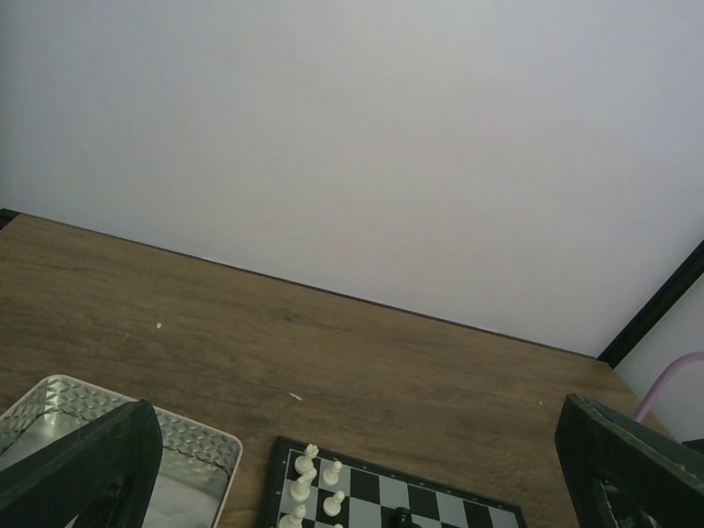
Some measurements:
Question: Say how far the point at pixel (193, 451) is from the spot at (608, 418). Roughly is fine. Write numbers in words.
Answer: Three hundred seventy-seven millimetres

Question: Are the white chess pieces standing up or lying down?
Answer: The white chess pieces are standing upright.

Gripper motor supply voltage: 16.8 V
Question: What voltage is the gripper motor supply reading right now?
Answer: The gripper motor supply reads 16.8 V.

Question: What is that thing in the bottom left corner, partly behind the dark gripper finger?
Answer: It is a shiny silver metal tray with a textured rim.

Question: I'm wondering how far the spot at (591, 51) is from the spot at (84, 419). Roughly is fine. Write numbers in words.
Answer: Seven hundred sixty-eight millimetres

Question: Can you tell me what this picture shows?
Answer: A wooden table against a pale wall holds a shiny metal tray and a chessboard with some pieces on it, with two dark gripper fingers at the lower edges of the view.

